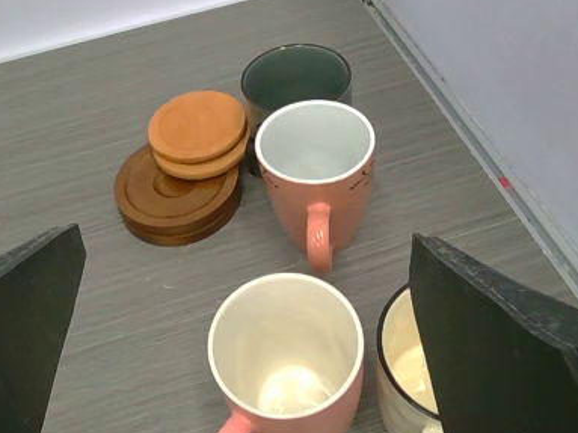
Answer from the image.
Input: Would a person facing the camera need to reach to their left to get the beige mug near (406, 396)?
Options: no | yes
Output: yes
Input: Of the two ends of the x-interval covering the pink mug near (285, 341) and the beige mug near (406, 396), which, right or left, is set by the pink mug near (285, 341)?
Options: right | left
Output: left
